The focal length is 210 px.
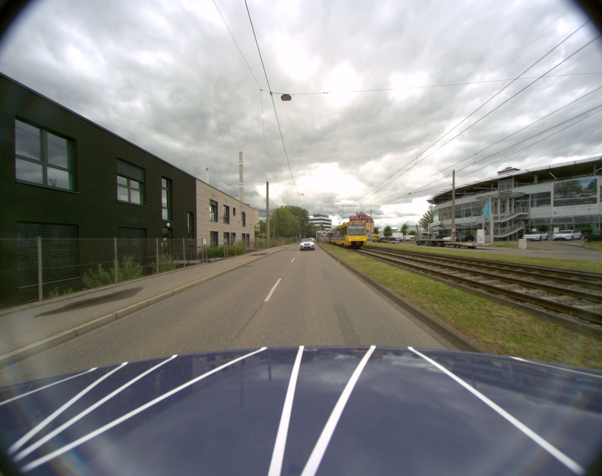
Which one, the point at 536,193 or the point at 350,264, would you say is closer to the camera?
the point at 350,264

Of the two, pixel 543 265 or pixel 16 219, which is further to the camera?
pixel 543 265

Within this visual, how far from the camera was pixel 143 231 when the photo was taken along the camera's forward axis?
13.5m

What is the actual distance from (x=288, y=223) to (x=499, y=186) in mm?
45489

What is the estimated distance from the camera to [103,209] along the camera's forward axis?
10.8 meters

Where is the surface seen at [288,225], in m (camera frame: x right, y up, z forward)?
(-3.74, 4.02, 57.87)

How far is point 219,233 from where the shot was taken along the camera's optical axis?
2472cm

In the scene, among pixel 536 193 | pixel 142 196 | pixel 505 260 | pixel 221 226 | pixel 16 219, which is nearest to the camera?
pixel 16 219

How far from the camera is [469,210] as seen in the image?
167 feet

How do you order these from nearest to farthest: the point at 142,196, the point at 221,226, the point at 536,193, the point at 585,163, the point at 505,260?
the point at 505,260 < the point at 142,196 < the point at 221,226 < the point at 585,163 < the point at 536,193

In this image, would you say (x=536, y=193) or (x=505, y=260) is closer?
(x=505, y=260)

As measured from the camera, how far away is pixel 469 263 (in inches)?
496

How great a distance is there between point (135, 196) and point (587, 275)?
23660mm

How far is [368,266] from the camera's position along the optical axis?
35.8 ft

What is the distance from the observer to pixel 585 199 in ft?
107

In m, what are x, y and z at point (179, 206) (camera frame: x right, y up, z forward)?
(-9.81, 2.71, 16.90)

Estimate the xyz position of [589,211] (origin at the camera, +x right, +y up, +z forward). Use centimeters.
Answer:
(4373, 435, 3221)

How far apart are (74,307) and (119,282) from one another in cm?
269

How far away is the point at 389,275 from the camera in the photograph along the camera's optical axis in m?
8.48

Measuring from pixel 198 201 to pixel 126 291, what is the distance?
14.6 m

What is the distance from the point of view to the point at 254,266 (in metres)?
13.7

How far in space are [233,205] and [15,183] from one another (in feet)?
72.4

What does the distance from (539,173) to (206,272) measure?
56.4 metres
